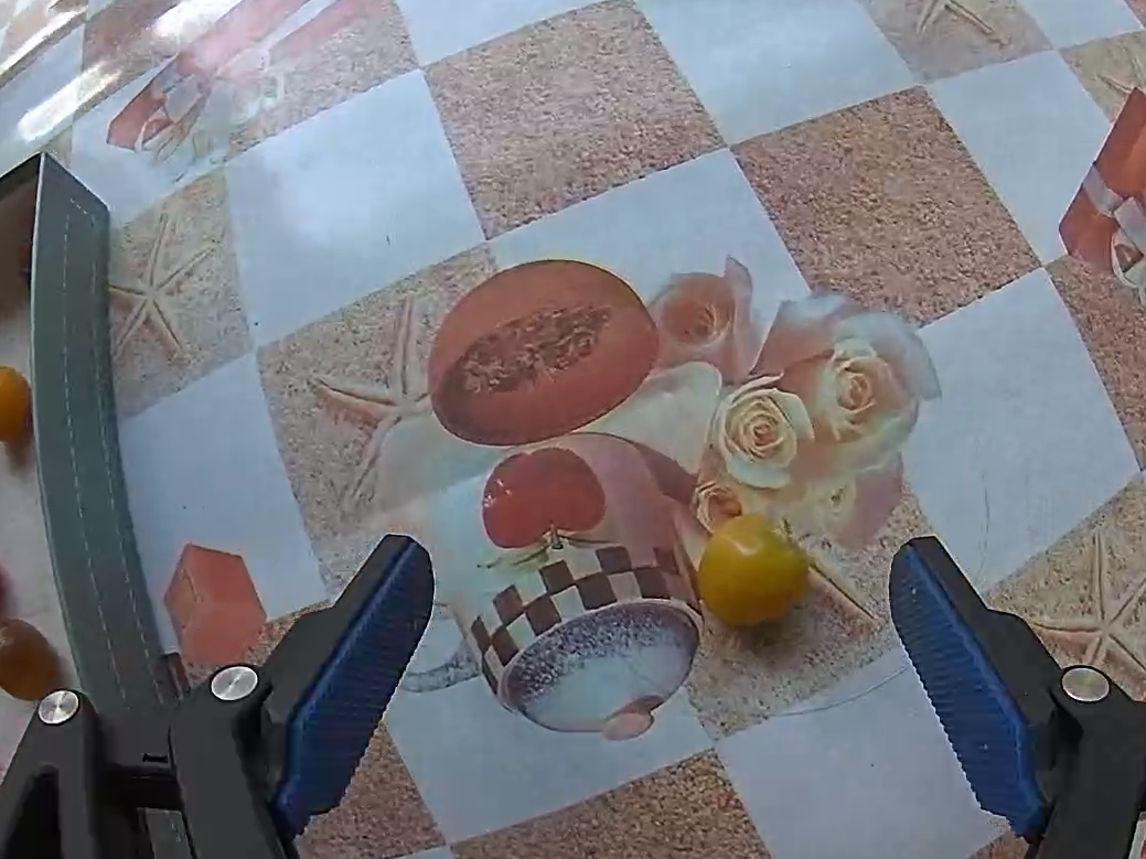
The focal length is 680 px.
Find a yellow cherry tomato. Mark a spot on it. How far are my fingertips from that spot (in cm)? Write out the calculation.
Where the fingertips would meet: at (658, 537), depth ≈ 13.1 cm
Yellow cherry tomato: at (749, 568), depth ≈ 12.6 cm
Ahead = object depth - fingertip depth = 12.6 - 13.1 = -0.5 cm
Right of the fingertips ≈ 1.7 cm
Down from the fingertips ≈ 0.5 cm
Distance = sqrt(ahead^2 + right^2 + down^2) = sqrt((-0.5)^2 + 1.7^2 + 0.5^2) = 1.8 cm
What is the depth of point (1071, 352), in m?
0.160
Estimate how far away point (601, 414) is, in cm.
15.1
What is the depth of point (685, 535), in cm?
14.4
